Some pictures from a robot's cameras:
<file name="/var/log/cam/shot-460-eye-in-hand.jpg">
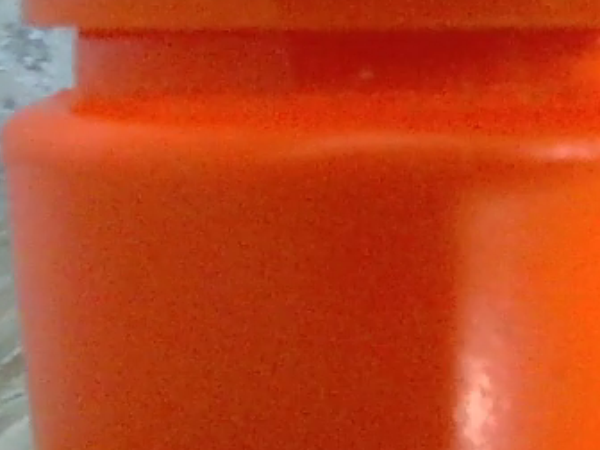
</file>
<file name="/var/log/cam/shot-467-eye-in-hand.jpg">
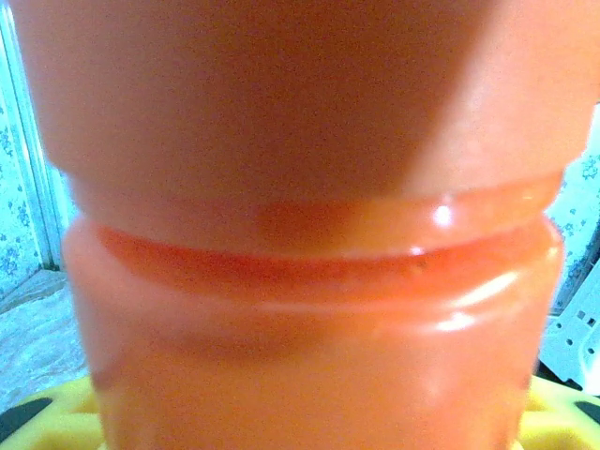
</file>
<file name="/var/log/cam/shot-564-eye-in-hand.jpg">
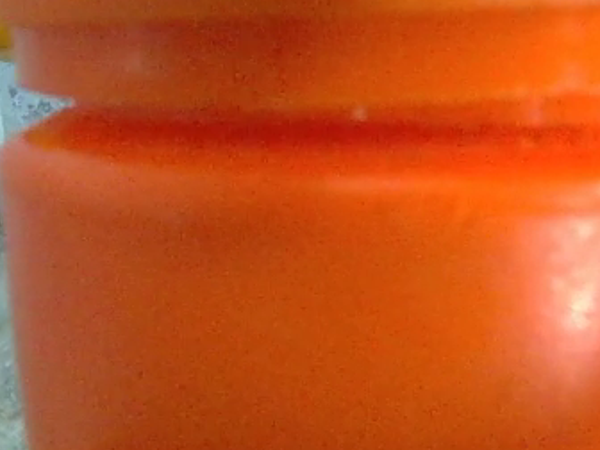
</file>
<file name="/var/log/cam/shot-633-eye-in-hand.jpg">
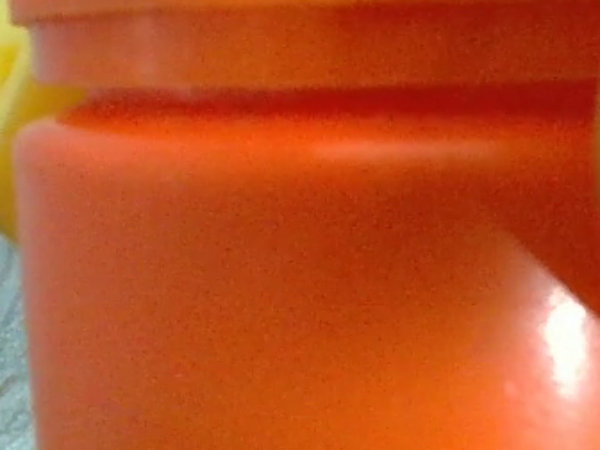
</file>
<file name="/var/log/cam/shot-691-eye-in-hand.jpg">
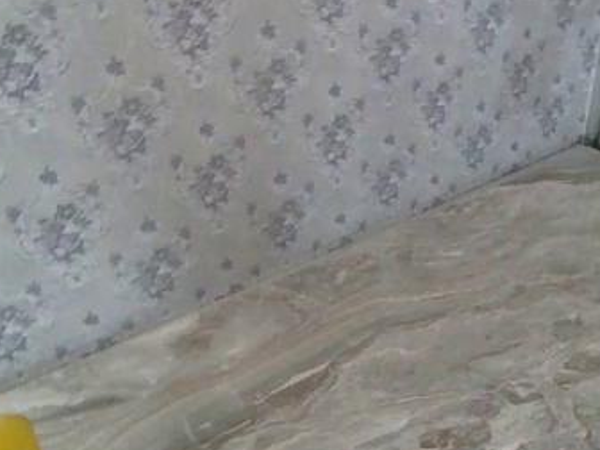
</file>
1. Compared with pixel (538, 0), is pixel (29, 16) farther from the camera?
No.
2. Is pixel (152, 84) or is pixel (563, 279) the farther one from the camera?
pixel (563, 279)
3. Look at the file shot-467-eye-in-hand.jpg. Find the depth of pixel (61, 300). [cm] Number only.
59.8
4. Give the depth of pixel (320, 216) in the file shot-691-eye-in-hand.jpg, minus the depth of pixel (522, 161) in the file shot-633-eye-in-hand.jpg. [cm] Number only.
60.3
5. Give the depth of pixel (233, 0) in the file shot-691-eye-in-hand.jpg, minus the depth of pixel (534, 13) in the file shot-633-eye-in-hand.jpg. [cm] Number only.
46.0
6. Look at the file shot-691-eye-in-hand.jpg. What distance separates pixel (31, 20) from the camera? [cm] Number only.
44.2
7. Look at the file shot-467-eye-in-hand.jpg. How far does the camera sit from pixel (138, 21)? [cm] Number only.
4.3
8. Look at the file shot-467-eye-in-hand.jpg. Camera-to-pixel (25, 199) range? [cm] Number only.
63.8
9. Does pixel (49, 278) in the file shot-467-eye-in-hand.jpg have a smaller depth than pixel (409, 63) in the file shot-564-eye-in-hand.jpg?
No.
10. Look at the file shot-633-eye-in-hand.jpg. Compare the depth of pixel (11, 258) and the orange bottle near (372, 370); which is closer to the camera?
orange bottle near (372, 370)
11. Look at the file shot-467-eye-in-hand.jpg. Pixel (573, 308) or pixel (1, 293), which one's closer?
pixel (573, 308)
